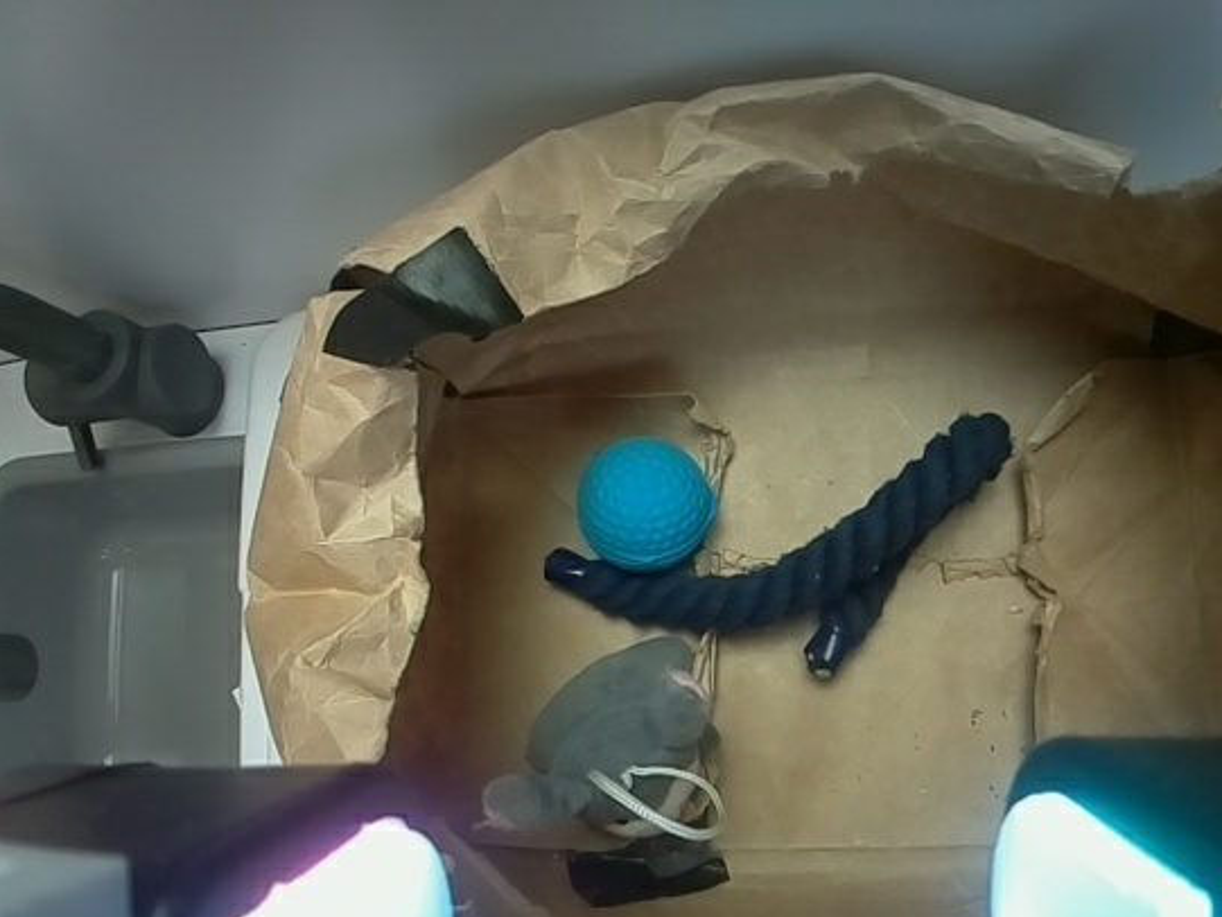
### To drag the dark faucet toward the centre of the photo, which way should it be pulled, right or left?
Right.

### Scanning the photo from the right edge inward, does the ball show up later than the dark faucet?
No.

